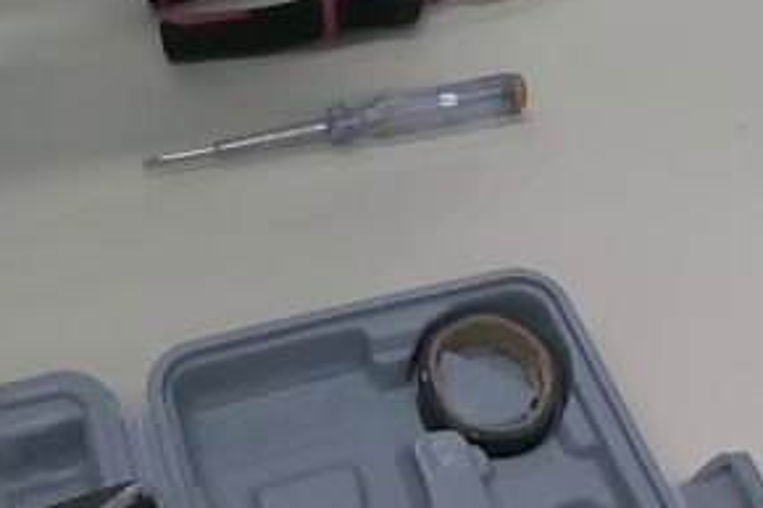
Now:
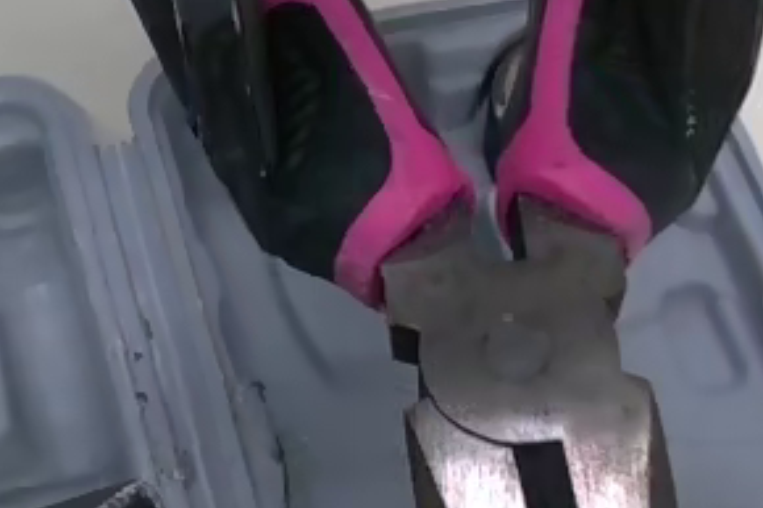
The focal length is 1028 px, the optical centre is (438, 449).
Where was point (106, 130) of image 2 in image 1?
[130, 408]
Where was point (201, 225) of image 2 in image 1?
[199, 473]
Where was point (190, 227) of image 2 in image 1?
[191, 476]
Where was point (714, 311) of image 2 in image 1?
out of view
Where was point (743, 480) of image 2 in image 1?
out of view
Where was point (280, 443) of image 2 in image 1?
out of view
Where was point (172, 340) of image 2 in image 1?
out of view
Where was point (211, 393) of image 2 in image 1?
out of view
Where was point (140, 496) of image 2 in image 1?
on the gripper
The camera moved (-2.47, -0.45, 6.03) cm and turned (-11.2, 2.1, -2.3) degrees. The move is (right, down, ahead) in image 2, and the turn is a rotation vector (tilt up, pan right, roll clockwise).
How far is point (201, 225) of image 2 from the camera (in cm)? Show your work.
Match in image 1: (199, 473)
Lens distortion: small
With the camera's turn undone = (199, 473) rotated by (11.2, -2.1, 2.3) degrees = (158, 259)
Disparity in x = 158 - 201 = -43 px
Pixels from centre = 158 - 438 = -280 px
Depth = (focal length * move right - pixels from centre * move ahead) / disparity = (1028 * (-2.47) - (-280) * 6.03) / (-43) = (-2539.16 - (-1688.4)) / (-43) = -850.76 / (-43) = 19.8 cm
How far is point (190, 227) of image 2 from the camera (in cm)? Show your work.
Match in image 1: (191, 476)
Lens distortion: small
With the camera's turn undone = (191, 476) rotated by (11.2, -2.1, 2.3) degrees = (150, 262)
Disparity in x = 150 - 190 = -40 px
Pixels from centre = 150 - 438 = -288 px
Depth = (focal length * move right - pixels from centre * move ahead) / disparity = (1028 * (-2.47) - (-288) * 6.03) / (-40) = (-2539.16 - (-1736.64)) / (-40) = -802.52 / (-40) = 20.1 cm
